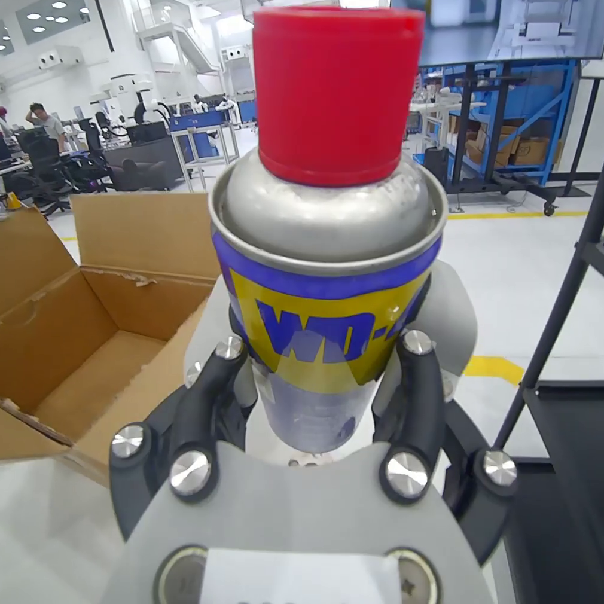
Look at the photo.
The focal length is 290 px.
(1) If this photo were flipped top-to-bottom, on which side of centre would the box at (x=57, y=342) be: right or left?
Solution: left
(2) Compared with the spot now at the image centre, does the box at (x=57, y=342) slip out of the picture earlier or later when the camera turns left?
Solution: later
